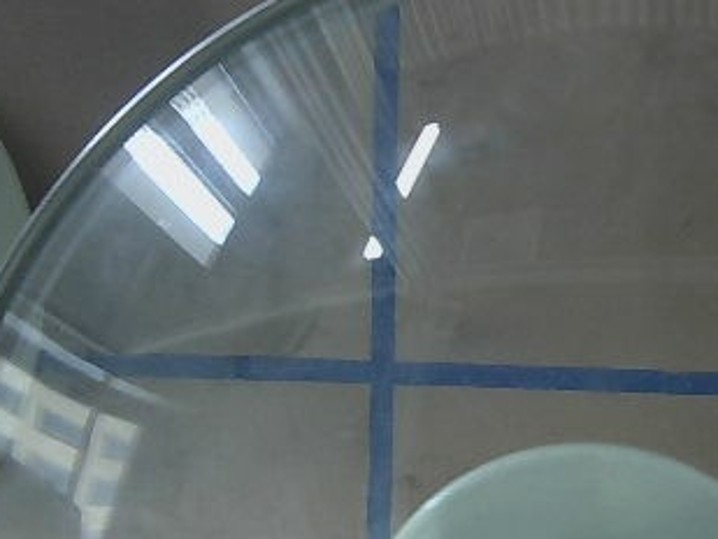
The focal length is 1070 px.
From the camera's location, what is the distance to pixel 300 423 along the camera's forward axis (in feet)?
1.297

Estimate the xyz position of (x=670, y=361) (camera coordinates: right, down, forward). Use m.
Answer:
(0.128, 0.038, 0.431)

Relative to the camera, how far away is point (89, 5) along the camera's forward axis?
45.8 cm

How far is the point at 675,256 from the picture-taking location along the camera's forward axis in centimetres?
39.4

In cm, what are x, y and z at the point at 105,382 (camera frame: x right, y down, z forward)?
(-5.0, 2.3, 22.1)

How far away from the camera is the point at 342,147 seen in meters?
0.216

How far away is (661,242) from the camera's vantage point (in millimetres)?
369

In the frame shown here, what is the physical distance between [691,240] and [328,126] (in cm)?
19.1

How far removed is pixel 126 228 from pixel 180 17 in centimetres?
26.0

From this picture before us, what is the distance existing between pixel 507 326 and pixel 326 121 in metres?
0.239

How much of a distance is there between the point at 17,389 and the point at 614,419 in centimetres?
28.6

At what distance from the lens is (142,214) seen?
211 millimetres

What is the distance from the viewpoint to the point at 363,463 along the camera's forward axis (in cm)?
41.2

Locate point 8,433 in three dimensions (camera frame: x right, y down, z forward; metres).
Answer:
(-0.065, 0.031, 0.210)

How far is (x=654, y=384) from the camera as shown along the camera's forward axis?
433 mm

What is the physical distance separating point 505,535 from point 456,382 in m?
0.290

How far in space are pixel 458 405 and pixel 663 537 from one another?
296 mm

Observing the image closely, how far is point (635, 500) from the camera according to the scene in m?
0.142
